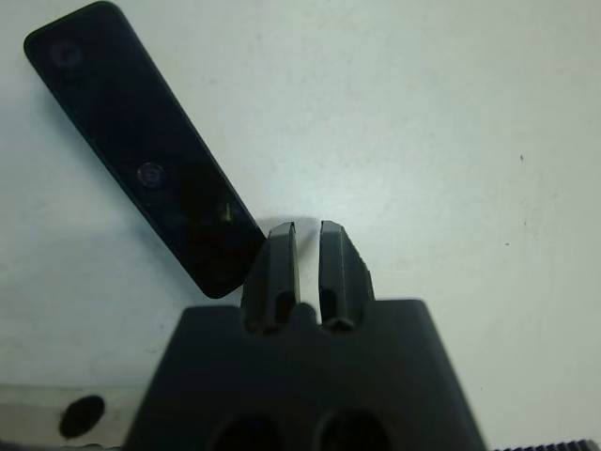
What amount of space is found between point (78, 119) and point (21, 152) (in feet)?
0.08

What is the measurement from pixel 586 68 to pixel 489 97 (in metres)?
0.09

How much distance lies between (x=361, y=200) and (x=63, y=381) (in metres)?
0.14

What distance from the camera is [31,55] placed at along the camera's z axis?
7.3cm

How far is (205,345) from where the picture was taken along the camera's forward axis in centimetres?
5.4

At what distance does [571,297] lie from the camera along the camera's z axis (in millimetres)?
199

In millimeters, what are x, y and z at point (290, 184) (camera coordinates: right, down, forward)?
(-8, -23, 116)

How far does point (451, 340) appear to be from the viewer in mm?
164

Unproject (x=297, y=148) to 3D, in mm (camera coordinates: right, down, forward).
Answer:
(-5, -38, 114)

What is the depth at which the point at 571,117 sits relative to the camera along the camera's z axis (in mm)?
167

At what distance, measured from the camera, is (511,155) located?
155mm

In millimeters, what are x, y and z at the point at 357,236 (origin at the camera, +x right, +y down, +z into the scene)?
(22, -2, 131)

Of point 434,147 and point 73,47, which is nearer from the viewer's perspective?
point 73,47

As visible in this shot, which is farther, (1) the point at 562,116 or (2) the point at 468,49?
(1) the point at 562,116

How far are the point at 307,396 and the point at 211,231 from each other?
72 millimetres

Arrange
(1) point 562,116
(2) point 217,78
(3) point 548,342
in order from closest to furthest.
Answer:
(2) point 217,78 → (1) point 562,116 → (3) point 548,342

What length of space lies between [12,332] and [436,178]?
7.19 inches

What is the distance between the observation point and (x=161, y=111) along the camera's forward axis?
8.8cm

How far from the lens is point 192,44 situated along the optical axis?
9.5 centimetres

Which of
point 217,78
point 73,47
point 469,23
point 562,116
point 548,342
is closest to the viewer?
point 73,47

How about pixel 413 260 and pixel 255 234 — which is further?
pixel 413 260

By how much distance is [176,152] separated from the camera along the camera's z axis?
0.09m

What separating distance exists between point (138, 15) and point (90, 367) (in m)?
0.12
